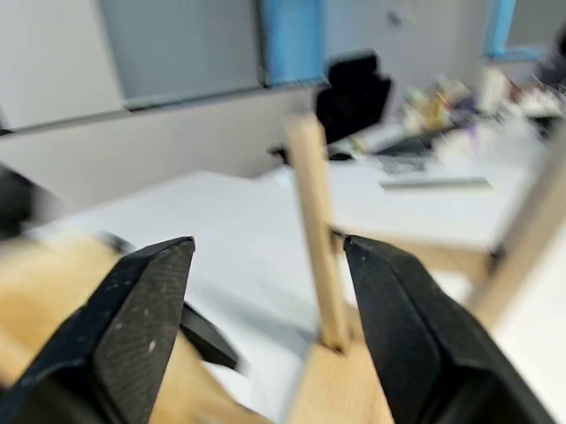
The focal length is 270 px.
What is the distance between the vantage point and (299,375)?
0.253 meters

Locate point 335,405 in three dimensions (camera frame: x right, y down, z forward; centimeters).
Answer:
(4.4, 13.6, 20.5)

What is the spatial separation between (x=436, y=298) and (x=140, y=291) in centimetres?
6.9

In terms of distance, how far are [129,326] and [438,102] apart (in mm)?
1236

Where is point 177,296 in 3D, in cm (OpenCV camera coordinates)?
(-3.3, 2.3, 8.8)

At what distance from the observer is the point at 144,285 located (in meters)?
0.067

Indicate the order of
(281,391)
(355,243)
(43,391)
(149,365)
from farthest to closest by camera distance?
(281,391)
(355,243)
(149,365)
(43,391)

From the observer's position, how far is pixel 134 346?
63 millimetres

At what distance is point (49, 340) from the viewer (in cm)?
5.3

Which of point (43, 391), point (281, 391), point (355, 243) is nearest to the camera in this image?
point (43, 391)

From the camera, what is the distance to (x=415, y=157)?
0.734 m

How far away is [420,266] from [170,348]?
0.247 ft

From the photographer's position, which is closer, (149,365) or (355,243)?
(149,365)

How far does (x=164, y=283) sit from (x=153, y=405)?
3.1cm

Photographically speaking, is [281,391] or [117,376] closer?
[117,376]

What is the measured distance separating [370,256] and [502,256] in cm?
12.3

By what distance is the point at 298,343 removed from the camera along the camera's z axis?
11.22 inches

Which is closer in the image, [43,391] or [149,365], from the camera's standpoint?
[43,391]

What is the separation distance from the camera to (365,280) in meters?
0.083

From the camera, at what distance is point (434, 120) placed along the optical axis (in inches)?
41.13

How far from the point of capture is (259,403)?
23.6 cm

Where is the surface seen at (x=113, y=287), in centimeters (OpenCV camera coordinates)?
(-3.8, 1.4, 6.3)
